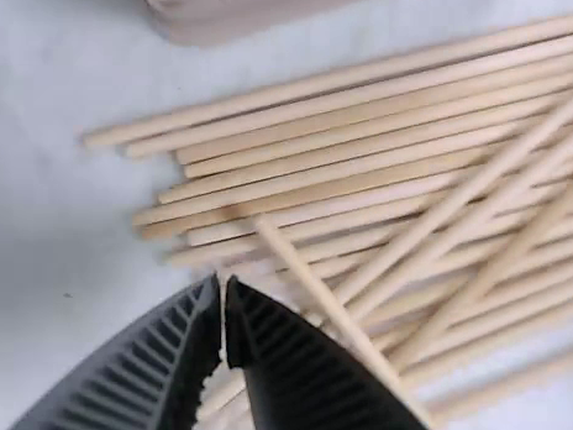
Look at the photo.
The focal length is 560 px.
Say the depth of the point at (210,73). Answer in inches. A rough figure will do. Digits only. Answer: 7
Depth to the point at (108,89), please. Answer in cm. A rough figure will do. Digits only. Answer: 19
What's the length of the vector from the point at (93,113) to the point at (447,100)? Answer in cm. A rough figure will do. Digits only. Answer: 12
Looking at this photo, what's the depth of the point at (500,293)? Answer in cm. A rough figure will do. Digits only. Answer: 19
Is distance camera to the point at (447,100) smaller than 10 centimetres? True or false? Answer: False
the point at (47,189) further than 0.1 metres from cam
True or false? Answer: True
